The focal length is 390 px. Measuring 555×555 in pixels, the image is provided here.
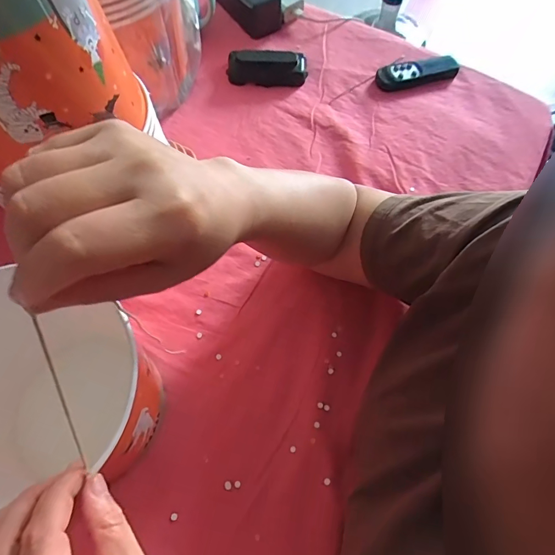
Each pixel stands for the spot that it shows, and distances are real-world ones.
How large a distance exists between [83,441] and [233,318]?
19.4cm

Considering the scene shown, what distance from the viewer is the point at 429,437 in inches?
10.18

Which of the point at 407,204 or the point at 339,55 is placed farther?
the point at 339,55

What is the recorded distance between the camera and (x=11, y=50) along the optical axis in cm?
23.0

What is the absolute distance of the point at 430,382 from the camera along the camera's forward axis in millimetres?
273

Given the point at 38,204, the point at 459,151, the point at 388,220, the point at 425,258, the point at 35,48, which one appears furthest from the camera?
the point at 459,151

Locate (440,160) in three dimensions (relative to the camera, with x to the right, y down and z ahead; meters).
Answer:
(0.202, -0.145, 0.489)

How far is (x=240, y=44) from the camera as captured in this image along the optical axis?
565mm

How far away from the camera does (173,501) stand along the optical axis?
13.17 inches

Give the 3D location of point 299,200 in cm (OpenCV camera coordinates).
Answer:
(1.6, -5.6, 28.4)

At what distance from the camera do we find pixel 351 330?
15.62 inches

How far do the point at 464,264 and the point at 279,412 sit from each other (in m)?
0.207

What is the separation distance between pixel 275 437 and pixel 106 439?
0.185 m

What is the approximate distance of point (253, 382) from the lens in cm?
37.6

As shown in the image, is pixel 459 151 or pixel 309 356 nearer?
pixel 309 356

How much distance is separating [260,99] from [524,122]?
0.355 metres

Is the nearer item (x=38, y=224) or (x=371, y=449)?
(x=38, y=224)

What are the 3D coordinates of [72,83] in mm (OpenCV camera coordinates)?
(-135, -127, 259)

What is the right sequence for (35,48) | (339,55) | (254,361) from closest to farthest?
(35,48), (254,361), (339,55)

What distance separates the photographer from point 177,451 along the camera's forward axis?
1.157 ft

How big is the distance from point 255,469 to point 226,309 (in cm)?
15.2

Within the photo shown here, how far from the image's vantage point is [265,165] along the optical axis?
1.613ft

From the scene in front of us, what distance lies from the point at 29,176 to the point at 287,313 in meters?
0.289
